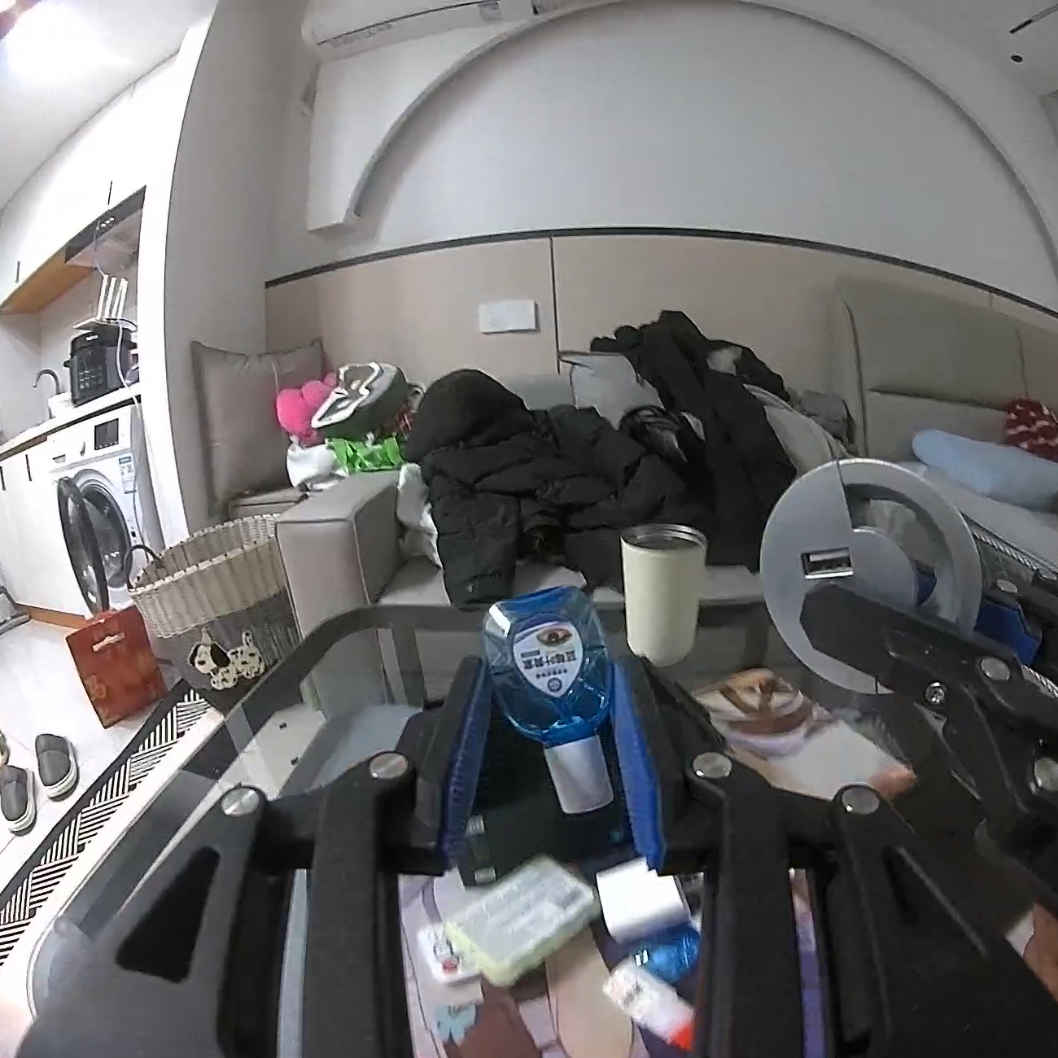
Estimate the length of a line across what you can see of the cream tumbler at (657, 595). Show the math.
Physical size ≈ 7.7 cm
Edges: (624, 595), (701, 595)
Size in the image = 701 − 624 = 77 px
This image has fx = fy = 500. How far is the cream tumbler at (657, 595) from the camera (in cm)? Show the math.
Depth = focal length × physical size ÷ size in the image = 500 × 7.7 ÷ 77 = 50.0 cm
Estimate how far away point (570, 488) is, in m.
1.039
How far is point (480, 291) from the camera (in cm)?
142.7
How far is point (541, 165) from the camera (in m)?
1.297
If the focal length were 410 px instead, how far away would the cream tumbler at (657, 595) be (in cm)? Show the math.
Depth = focal length × physical size ÷ size in the image = 410 × 7.7 ÷ 77 = 41.0 cm
